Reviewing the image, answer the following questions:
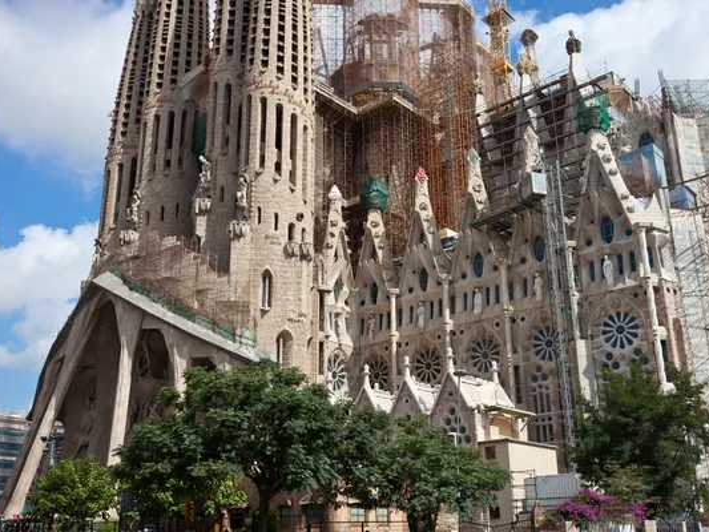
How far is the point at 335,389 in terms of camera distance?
1864 inches

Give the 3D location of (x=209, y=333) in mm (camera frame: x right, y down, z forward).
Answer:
(-7468, 3462, 40854)

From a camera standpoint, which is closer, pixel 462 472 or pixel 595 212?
pixel 462 472

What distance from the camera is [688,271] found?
4058 cm

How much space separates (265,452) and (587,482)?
13.3m

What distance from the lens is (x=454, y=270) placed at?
153 ft

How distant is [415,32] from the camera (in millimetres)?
62974

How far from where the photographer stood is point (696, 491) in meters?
28.6

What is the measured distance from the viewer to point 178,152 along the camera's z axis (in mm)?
54988

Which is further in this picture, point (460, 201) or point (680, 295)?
point (460, 201)

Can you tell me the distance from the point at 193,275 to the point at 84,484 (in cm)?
1537

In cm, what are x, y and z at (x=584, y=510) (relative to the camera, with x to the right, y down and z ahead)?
(686, 728, 2341)

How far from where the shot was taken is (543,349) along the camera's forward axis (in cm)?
4155

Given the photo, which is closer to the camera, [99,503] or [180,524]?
[180,524]

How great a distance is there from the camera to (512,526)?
25958 mm

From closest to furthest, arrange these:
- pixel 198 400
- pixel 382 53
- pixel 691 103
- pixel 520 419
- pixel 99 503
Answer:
pixel 198 400 < pixel 99 503 < pixel 520 419 < pixel 691 103 < pixel 382 53

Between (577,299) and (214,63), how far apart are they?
28.2 metres

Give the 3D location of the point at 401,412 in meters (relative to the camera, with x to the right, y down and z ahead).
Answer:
(2.28, 7.18, 38.55)

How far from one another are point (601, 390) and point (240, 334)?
18750 mm

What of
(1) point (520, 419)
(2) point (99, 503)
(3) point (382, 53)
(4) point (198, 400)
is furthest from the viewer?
(3) point (382, 53)

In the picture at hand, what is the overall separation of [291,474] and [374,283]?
28139 mm

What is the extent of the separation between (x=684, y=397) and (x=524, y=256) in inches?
616

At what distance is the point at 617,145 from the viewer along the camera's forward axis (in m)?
49.4
